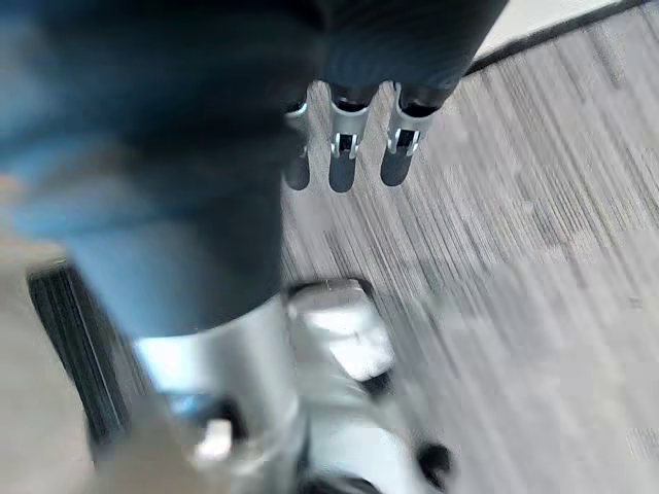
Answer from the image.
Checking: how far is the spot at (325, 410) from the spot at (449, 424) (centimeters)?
45 cm
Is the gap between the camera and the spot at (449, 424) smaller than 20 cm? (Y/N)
N
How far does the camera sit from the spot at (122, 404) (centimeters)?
64 cm
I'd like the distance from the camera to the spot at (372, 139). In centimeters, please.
60 cm
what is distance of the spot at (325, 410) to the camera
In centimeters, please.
23 cm
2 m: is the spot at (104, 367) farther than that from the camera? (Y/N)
N
